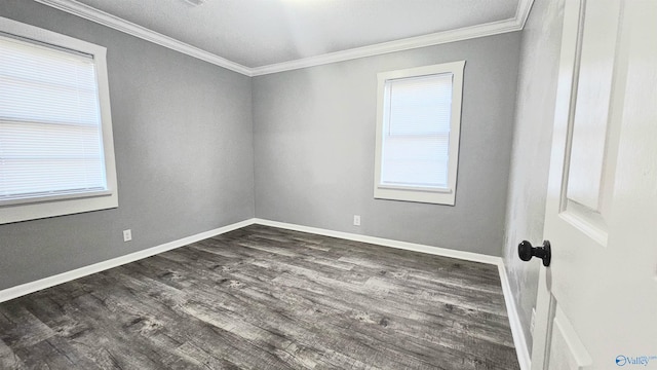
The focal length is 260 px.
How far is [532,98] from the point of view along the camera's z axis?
188 cm

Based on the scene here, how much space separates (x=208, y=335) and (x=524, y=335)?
6.52 feet

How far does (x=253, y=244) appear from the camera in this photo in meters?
3.58

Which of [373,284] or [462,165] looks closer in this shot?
[373,284]

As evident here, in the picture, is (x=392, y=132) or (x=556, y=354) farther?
(x=392, y=132)

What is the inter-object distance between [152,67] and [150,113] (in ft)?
1.75

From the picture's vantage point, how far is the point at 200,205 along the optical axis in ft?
12.2

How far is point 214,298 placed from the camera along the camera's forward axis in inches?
88.0

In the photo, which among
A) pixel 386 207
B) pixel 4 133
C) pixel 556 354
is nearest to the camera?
pixel 556 354

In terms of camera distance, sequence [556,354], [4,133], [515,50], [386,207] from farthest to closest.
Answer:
[386,207] → [515,50] → [4,133] → [556,354]

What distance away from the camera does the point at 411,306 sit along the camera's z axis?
83.7 inches

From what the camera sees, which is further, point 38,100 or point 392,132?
point 392,132

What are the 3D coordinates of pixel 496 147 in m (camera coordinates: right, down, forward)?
(1.79, -0.40, 2.82)

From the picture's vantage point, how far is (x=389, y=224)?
3479 millimetres

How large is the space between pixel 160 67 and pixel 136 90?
1.45ft

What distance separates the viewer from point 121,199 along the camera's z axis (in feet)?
9.45

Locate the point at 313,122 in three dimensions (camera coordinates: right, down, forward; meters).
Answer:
(-0.22, -0.91, 3.89)

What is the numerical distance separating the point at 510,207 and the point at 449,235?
2.61 ft

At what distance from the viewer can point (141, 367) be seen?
4.97 ft

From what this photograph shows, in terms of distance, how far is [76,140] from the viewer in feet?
8.34

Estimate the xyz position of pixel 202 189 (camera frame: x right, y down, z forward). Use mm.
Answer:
(-1781, 65, 3748)

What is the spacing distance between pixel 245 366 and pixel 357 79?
3.25 metres

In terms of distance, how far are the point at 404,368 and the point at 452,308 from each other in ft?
2.62
